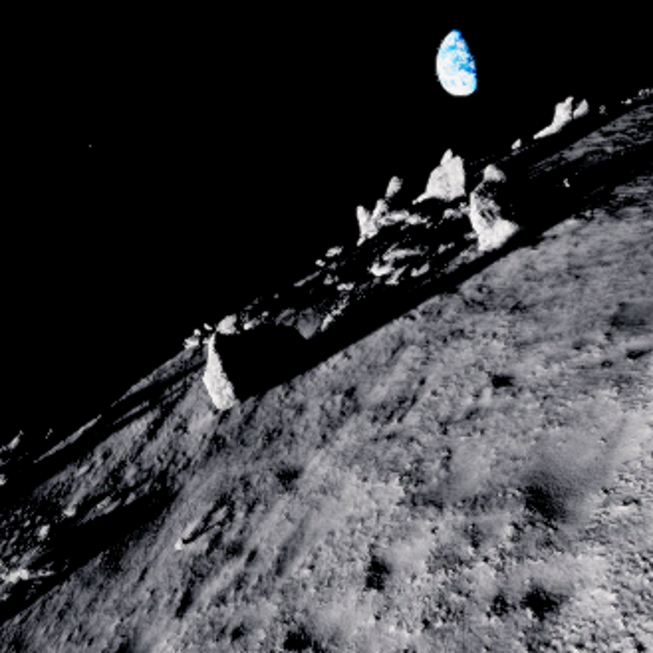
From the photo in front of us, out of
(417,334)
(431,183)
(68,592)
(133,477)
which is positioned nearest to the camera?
(68,592)

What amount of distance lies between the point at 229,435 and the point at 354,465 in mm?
6785

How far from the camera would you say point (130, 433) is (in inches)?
812

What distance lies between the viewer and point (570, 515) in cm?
522

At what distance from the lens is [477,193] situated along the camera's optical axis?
69.0 ft

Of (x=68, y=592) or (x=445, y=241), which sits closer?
(x=68, y=592)

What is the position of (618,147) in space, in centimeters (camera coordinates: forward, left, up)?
(2665, -1217, 726)

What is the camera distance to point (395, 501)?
25.4 feet

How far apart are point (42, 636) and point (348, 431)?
6705 millimetres

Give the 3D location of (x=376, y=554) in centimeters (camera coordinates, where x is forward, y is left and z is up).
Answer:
(681, -56, -257)

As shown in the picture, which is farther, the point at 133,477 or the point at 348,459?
the point at 133,477

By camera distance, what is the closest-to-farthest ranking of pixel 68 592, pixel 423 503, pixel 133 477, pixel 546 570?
1. pixel 546 570
2. pixel 423 503
3. pixel 68 592
4. pixel 133 477

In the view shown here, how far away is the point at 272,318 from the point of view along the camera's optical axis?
24.7m

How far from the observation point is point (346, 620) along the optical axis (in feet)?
19.5

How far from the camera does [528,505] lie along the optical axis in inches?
227

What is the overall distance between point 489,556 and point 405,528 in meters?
1.61

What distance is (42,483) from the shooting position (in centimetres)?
2069

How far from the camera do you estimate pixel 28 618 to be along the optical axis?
12411mm

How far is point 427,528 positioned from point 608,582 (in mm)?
2659

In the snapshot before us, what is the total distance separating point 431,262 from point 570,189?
5.70 m

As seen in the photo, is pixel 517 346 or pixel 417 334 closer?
pixel 517 346

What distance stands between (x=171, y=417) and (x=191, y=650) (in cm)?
1261

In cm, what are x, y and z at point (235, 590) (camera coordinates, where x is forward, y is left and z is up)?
(850, 125, -367)
